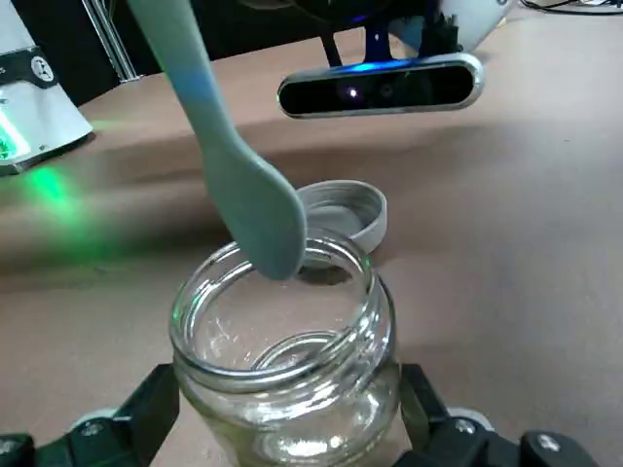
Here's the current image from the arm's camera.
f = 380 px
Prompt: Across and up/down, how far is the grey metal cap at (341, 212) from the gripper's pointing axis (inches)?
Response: right 1.1 and up 2.2

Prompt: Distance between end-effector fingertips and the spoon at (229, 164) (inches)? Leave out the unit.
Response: 3.4

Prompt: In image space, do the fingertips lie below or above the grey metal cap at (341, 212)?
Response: below

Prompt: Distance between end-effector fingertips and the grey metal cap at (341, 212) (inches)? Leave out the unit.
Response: 5.8

